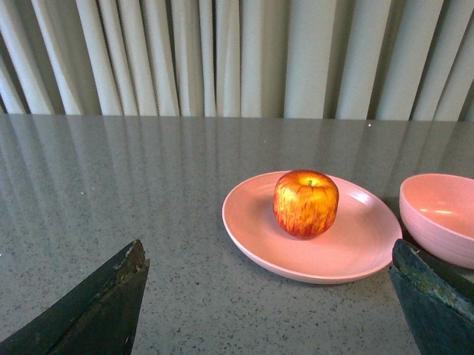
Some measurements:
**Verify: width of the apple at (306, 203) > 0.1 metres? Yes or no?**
No

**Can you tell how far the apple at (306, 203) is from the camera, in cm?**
29.4 centimetres

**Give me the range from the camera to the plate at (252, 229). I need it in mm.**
336 millimetres

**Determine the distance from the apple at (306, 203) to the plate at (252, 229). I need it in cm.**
7.4 centimetres

